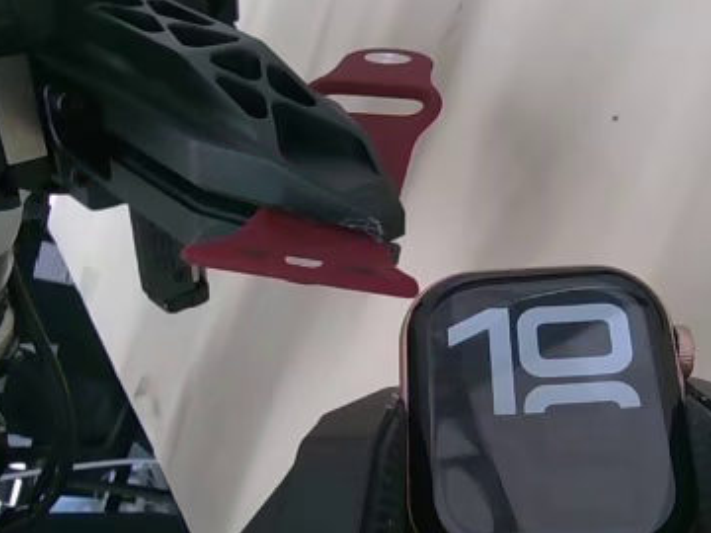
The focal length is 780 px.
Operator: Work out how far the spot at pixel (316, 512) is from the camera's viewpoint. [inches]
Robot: About 2.7 inches
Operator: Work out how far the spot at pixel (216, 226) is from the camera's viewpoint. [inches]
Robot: About 5.0 inches
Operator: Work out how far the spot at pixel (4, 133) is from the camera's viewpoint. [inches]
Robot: About 5.9 inches
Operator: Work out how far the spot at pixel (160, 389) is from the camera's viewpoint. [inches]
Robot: About 15.5 inches
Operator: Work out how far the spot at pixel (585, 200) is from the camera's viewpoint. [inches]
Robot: About 7.1 inches
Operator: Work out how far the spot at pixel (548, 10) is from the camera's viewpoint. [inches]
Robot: About 8.2 inches
